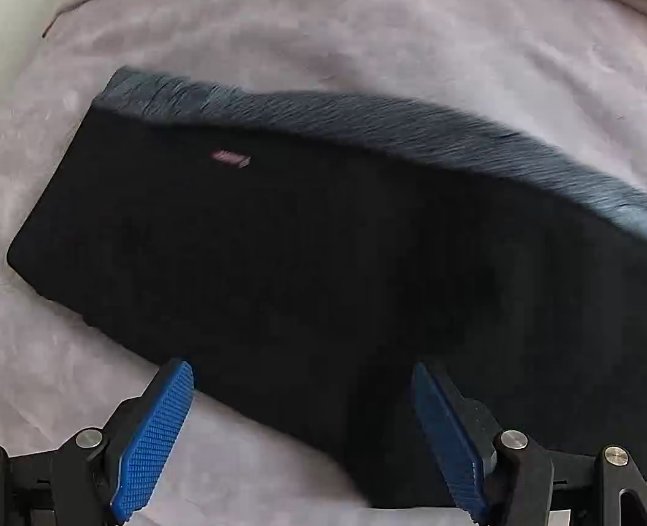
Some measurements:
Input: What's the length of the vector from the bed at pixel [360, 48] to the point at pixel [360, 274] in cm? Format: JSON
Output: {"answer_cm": 14.9}
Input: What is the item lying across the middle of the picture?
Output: It is a piece of black fabric, possibly a garment, with a gray strip along its upper edge.
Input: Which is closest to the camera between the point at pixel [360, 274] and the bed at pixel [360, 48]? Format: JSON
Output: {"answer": "point at pixel [360, 274]"}
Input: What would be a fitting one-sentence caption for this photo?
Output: A robot gripper with two blue-padded fingers hovers over a black cloth item spread on a pale, pinkish-gray cover.
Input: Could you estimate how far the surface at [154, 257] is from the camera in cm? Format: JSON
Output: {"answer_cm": 20.6}
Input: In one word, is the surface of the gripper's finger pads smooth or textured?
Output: Textured
